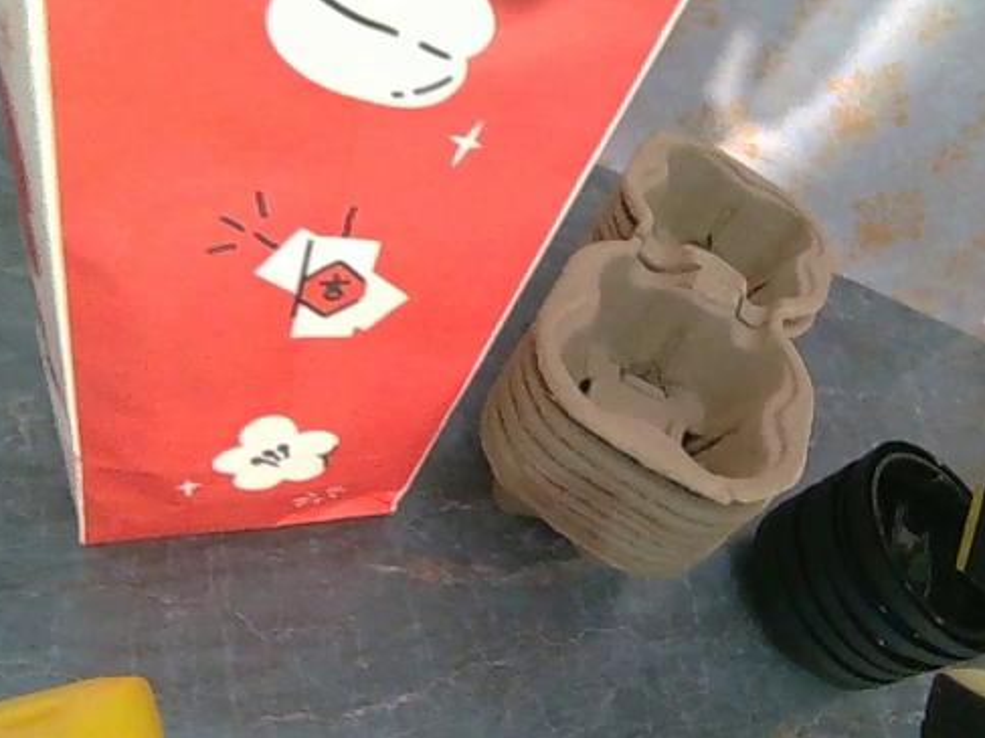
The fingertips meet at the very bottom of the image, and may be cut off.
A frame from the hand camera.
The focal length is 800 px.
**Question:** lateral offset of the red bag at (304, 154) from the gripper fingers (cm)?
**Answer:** 4.8 left

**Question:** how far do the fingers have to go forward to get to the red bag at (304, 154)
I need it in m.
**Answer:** 0.098

